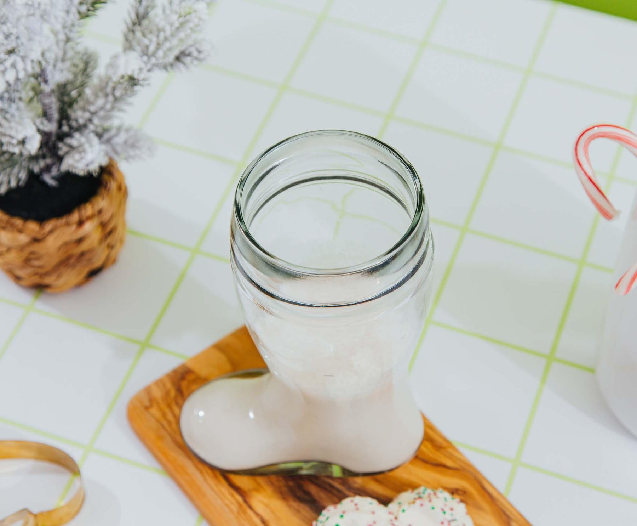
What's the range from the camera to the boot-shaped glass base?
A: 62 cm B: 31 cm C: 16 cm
A: 62 cm
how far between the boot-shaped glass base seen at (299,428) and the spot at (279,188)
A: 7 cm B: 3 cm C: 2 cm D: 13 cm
D: 13 cm
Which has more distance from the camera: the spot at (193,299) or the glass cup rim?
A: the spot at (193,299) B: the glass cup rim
A: the spot at (193,299)
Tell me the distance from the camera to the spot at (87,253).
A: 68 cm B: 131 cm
A: 68 cm
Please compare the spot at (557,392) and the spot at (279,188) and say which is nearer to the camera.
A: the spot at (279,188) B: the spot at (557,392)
A: the spot at (279,188)
